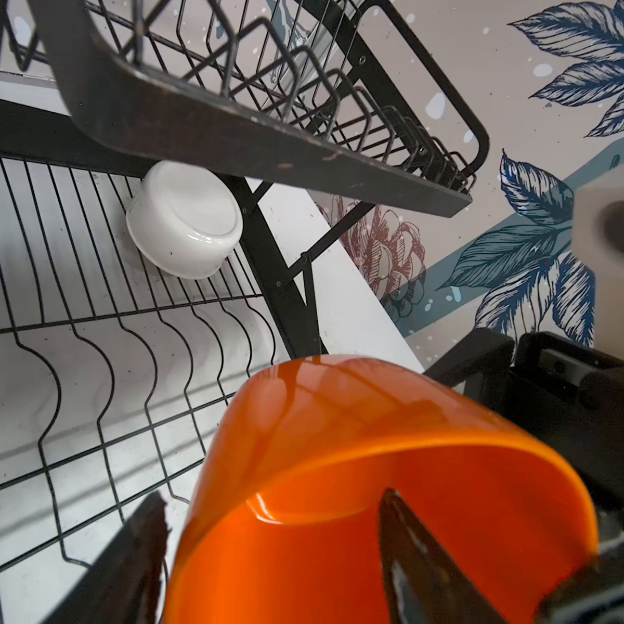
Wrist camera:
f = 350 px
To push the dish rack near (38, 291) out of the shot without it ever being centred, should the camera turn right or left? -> right
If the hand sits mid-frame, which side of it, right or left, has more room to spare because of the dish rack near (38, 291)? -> right
